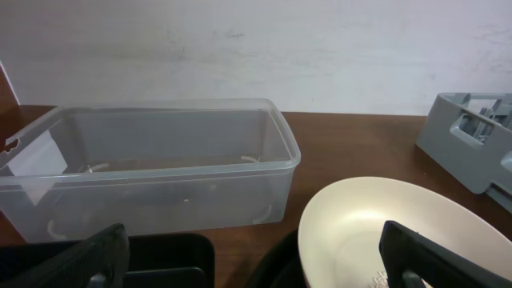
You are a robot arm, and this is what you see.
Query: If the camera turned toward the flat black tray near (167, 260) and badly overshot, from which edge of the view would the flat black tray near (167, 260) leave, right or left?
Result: right
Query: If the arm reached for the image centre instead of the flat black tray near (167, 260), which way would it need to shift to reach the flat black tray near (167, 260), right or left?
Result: left
